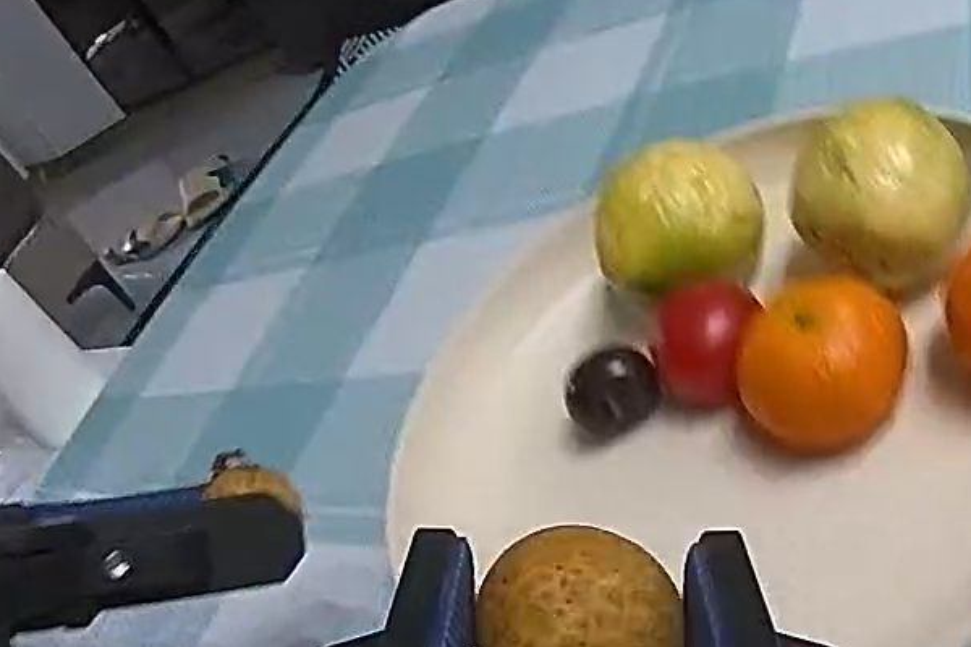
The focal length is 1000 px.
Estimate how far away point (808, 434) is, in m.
0.22
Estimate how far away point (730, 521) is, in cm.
23.4
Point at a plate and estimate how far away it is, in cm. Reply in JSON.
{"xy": [892, 550], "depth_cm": 20.6}
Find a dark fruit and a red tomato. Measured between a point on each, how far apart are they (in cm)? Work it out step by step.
Dark fruit: pixel (612, 390), depth ≈ 26.2 cm
Red tomato: pixel (703, 324), depth ≈ 25.0 cm
Gap across the image ≈ 2.8 cm
Depth gap = 26.2 − 25.0 = 1.2 cm
Straight-line distance = √(gap across the image² + depth gap²) = √(2.8² + 1.2²) = 3.0 cm
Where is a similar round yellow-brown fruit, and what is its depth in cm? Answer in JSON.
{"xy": [576, 617], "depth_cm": 11.4}
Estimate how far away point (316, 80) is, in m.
2.26
